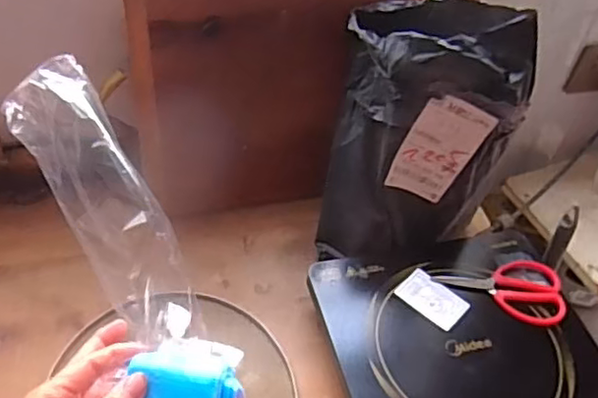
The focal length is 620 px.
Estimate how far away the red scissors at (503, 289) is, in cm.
69.8
